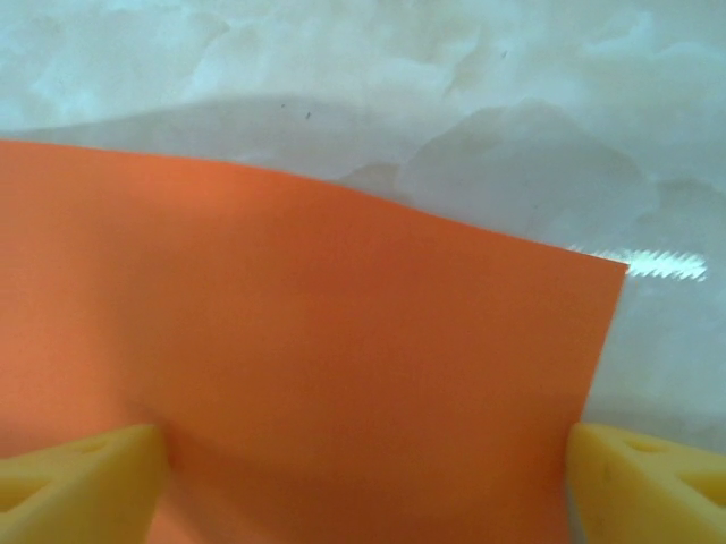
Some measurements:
Question: I need to point straight at the orange paper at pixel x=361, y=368. How much left/right, how much up/down? (Unit: cm) Use signs: + is right and up.
Answer: (-0.1, +1.2)

Question: Along the approach direction, how far must the gripper still advance to reach the orange paper? (Unit: cm)
Answer: 1.0

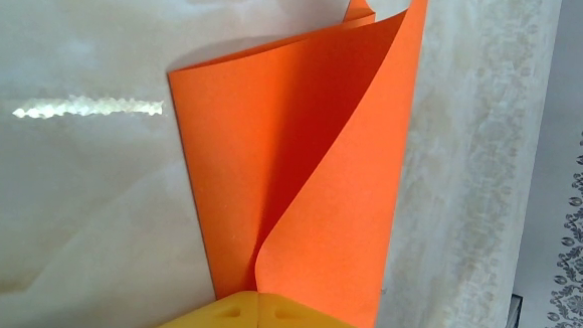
Question: I need to point straight at the orange sheet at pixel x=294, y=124. How much left/right, how much up/down? (Unit: cm) Use signs: + is right and up.
Answer: (+0.8, +4.1)

Question: Along the approach direction, how far must the gripper still advance to reach the orange sheet? (Unit: cm)
Answer: 1.8

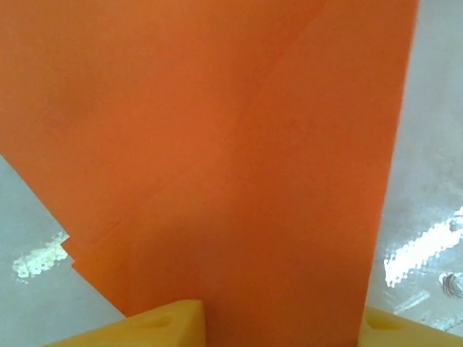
Question: I need to point straight at the orange sheet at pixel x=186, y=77. How much left/right, how much up/down? (Unit: cm) Use signs: + is right and up.
Answer: (-1.8, +5.1)

Question: Along the approach direction, how far must the gripper still advance to reach the orange sheet? (Unit: cm)
Answer: 1.9

